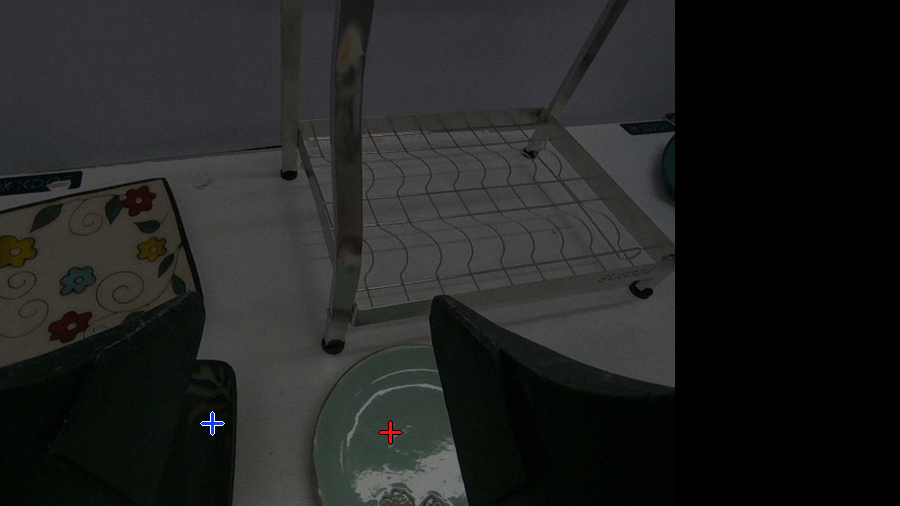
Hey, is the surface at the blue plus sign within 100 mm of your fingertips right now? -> no
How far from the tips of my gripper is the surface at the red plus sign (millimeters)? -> 265 mm
